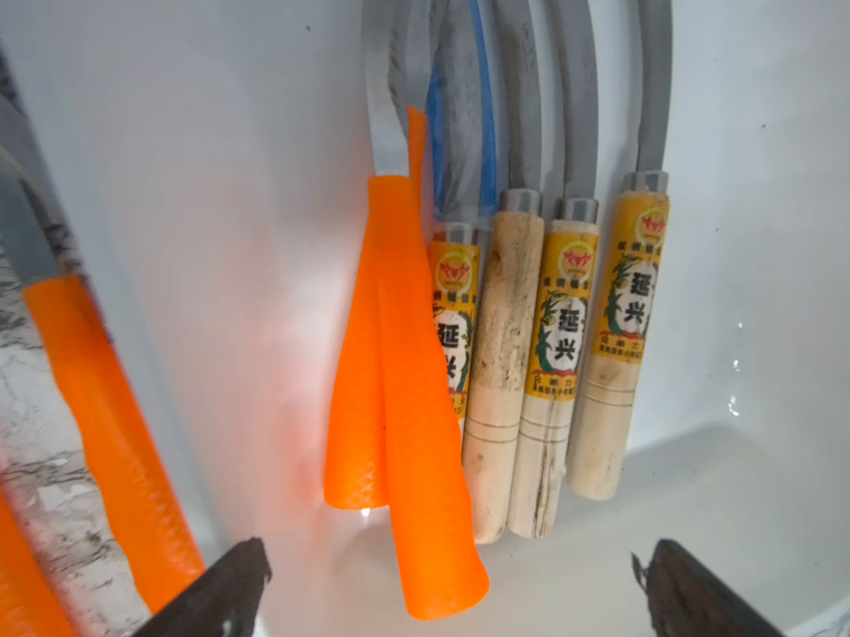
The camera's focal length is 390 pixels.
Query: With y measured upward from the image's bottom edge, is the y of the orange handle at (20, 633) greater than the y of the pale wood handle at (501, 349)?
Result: no
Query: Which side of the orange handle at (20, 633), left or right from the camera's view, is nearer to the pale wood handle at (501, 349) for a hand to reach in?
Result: right
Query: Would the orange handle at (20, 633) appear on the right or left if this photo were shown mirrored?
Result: right
